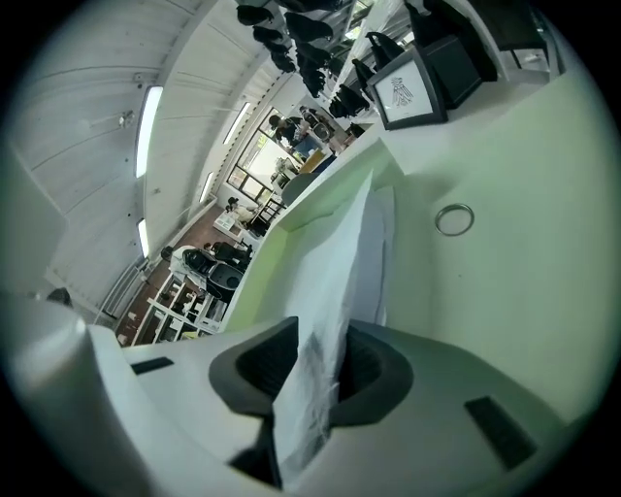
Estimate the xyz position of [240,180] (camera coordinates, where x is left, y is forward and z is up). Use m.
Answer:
(2.528, 4.798, 2.381)

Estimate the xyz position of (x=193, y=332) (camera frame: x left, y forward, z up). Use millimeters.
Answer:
(2710, 2576, -2057)

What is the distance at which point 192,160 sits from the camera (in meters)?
2.645

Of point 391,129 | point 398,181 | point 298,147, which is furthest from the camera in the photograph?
point 298,147

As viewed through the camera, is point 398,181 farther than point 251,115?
No

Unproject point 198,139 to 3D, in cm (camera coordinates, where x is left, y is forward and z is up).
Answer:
(240.1, 228.3, 229.5)

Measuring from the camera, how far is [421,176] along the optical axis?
0.397 feet

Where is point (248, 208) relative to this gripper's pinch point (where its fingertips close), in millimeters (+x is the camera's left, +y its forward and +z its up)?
(1405, 3114, 915)

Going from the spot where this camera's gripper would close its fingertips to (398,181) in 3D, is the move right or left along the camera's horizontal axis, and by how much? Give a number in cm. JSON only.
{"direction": "right", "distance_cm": 11.1}

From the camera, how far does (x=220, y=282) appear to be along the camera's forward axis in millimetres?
1585

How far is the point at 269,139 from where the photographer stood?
422.1cm

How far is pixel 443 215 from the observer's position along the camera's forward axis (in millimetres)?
86

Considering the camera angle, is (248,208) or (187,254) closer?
(187,254)

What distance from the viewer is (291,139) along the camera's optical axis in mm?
2017

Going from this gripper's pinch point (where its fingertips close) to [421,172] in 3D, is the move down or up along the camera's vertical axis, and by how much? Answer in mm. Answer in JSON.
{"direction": "up", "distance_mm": 131}

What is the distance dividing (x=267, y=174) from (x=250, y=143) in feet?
4.081

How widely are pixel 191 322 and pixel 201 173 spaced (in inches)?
147.70

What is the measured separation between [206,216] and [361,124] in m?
5.403

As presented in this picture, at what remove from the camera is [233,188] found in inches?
191.16

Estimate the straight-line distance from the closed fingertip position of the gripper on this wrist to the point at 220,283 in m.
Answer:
1.863

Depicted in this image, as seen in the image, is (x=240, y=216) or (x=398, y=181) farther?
(x=240, y=216)

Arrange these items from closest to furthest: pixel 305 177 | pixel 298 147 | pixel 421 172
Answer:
1. pixel 421 172
2. pixel 305 177
3. pixel 298 147

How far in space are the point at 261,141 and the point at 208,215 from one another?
3234 mm

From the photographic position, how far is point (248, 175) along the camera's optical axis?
15.639 ft

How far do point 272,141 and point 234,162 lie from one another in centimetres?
154.5

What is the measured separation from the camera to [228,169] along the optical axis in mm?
4545

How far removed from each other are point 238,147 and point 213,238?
325.4 centimetres
